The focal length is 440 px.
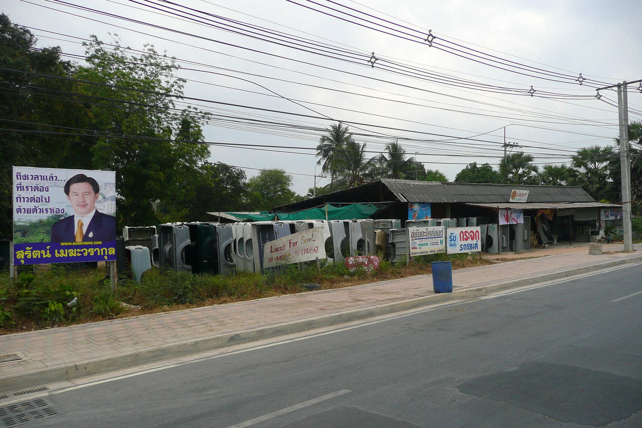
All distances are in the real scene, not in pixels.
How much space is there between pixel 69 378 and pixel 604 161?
1645 inches

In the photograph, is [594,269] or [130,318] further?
[594,269]

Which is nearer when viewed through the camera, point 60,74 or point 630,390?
point 630,390

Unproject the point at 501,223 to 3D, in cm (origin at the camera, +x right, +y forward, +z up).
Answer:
(958, 2336, -51)

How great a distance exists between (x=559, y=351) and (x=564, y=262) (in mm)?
13405

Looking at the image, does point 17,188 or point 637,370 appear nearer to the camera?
point 637,370

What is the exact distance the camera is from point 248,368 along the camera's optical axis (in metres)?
5.78

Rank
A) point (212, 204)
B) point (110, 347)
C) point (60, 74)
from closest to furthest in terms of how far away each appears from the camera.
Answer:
1. point (110, 347)
2. point (60, 74)
3. point (212, 204)

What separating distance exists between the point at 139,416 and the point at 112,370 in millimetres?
1849

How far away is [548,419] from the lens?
13.1 feet

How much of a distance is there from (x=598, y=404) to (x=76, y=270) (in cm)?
1211

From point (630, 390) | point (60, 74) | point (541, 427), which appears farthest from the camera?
point (60, 74)

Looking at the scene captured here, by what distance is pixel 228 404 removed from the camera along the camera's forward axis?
456 centimetres

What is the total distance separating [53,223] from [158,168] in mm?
19486

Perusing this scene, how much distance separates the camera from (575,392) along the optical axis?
15.1 ft

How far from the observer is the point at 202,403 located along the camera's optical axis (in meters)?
4.61

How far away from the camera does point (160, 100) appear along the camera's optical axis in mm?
28359

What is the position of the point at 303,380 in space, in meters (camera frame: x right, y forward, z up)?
(-0.21, 5.20, -1.97)

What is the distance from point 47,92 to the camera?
2083 cm

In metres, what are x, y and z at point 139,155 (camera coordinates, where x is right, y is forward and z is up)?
(-11.39, 27.59, 3.70)

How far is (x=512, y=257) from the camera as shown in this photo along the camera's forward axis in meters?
20.4

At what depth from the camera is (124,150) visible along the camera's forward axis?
26.6 meters

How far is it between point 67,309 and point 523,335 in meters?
8.13
